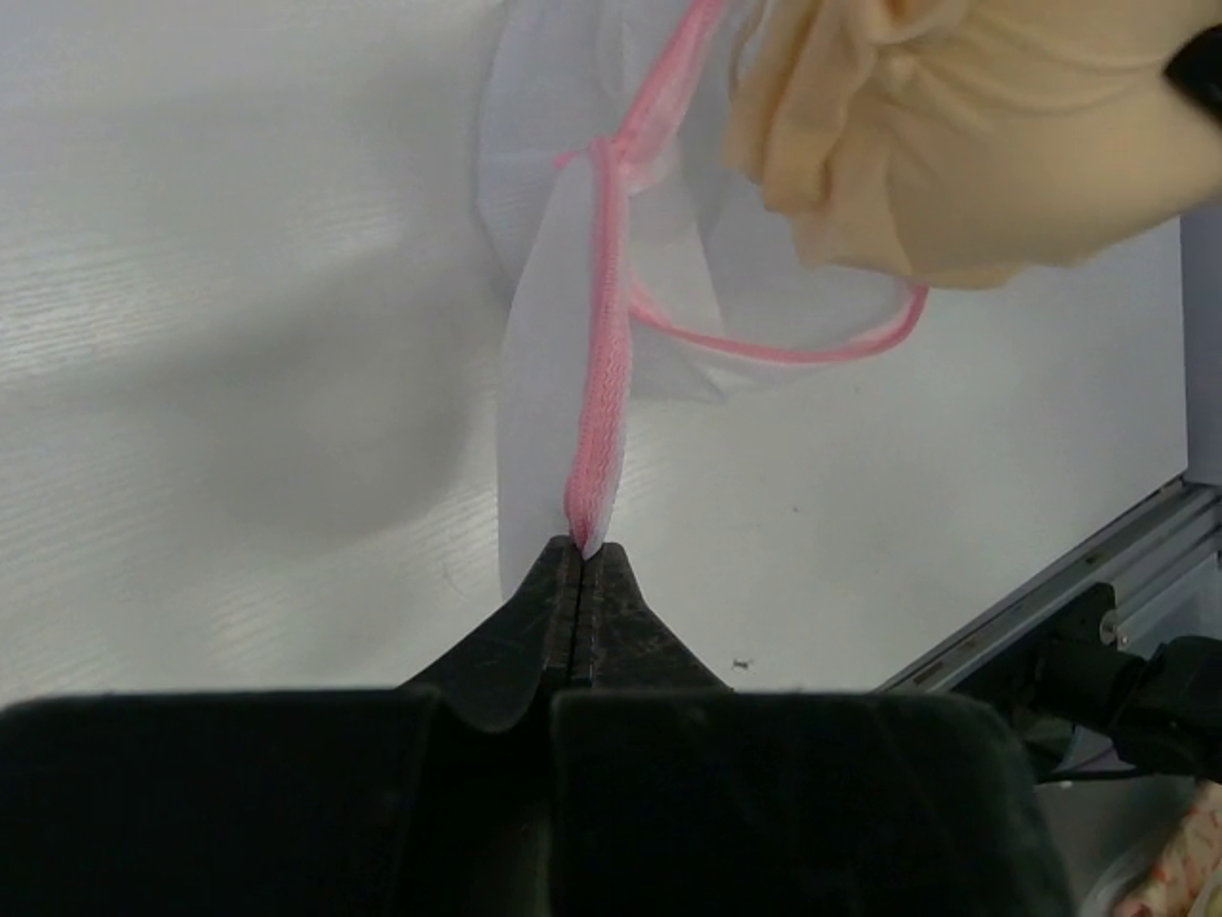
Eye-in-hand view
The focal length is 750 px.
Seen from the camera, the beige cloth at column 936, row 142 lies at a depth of 7 inches.
